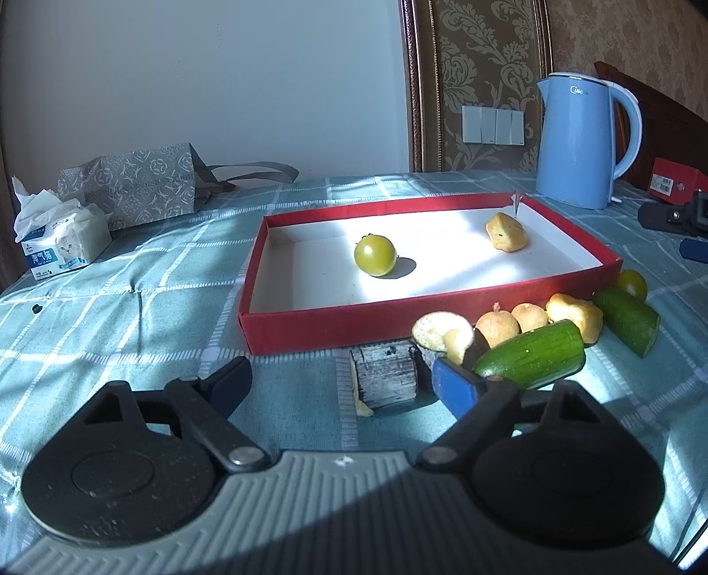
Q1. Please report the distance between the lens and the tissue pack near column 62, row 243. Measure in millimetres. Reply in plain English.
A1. Along the camera's viewing axis, the tissue pack near column 62, row 243 is 340 millimetres out.

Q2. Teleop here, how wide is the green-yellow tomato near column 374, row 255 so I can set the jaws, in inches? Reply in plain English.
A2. To fit around the green-yellow tomato near column 374, row 255, the fingers should spread 1.4 inches.

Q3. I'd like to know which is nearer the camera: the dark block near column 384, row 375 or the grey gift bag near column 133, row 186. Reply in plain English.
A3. In the comparison between the dark block near column 384, row 375 and the grey gift bag near column 133, row 186, the closer to the camera is the dark block.

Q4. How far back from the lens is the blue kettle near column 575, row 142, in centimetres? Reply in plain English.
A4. Seen from the camera, the blue kettle near column 575, row 142 lies at a depth of 41.0 centimetres.

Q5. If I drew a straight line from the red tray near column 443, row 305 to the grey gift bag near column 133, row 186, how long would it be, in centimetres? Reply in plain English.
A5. As the crow flies, the red tray near column 443, row 305 to the grey gift bag near column 133, row 186 is 51.6 centimetres.

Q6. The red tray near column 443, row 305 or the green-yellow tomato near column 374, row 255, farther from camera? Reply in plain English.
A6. As for the red tray near column 443, row 305 and the green-yellow tomato near column 374, row 255, the farther away is the green-yellow tomato.

